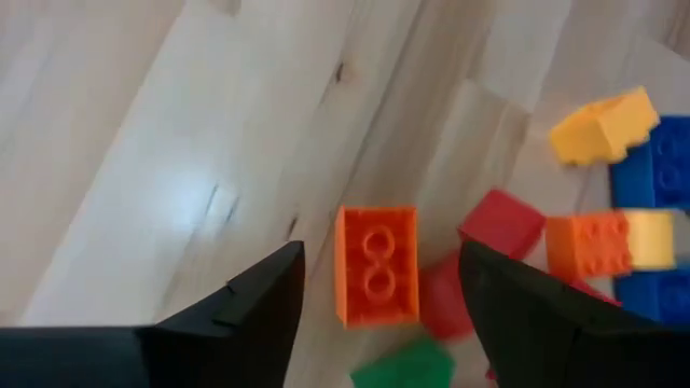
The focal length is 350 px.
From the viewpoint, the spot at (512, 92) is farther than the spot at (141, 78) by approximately 4.0 cm.
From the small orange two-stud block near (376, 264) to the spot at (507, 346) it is 6.8 cm.
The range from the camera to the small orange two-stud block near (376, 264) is 14.2 cm.
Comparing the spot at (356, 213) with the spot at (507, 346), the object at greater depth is the spot at (356, 213).
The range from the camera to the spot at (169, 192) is 14.5 cm.
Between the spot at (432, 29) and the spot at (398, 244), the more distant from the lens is the spot at (432, 29).
